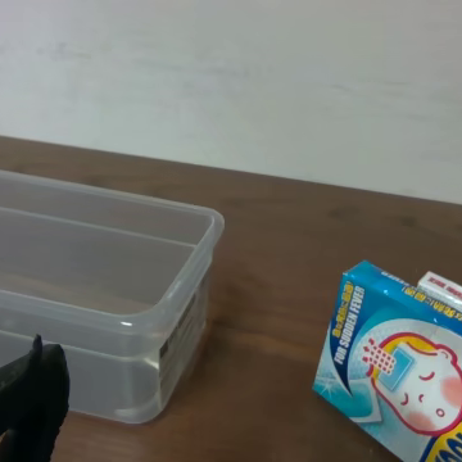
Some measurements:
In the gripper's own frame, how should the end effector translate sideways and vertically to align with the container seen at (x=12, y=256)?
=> Move 229 mm left and 100 mm down.
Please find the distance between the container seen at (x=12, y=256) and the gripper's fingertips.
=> About 351 mm from the container seen at (x=12, y=256).
